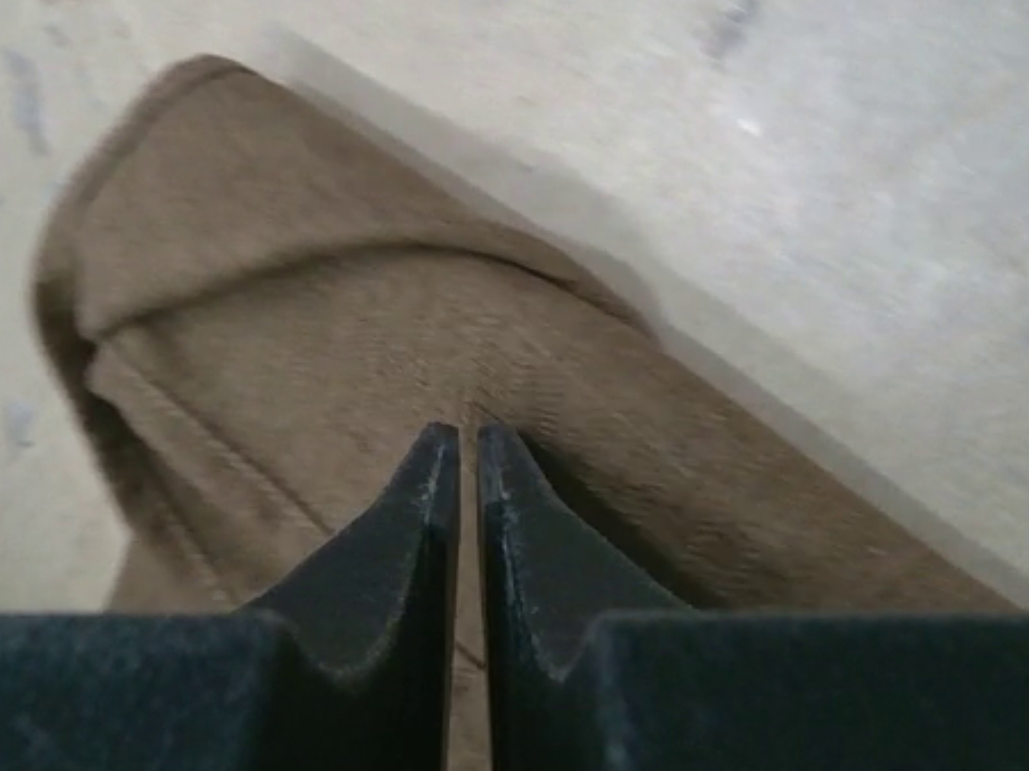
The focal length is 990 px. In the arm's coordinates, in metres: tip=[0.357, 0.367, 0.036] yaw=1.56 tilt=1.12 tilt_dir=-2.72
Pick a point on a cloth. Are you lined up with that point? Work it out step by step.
Cloth: at (293, 309)
Spot straight below the gripper: (547, 440)
Offset right in the image ≈ -0.043 m
Offset up in the image ≈ 0.024 m
Image right, in the arm's axes = (cos(yaw), sin(yaw)) = (cos(1.56), sin(1.56)) = (0.011, 1.000)
Image up, in the arm's axes = (-sin(yaw), cos(yaw)) = (-1.000, 0.011)
Move = offset right × image right + offset up × image up = -0.043 × (0.011, 1.000) + 0.024 × (-1.000, 0.011) = (-0.024, -0.043) m
Goal = tip + move = (0.357, 0.367) + (-0.024, -0.043) = (0.333, 0.324) m
Distance to move = √((-0.024)² + (-0.043)²) = 0.049 m
Lined up (within 0.02 m)? 0.049 ≥ 0.02, so no
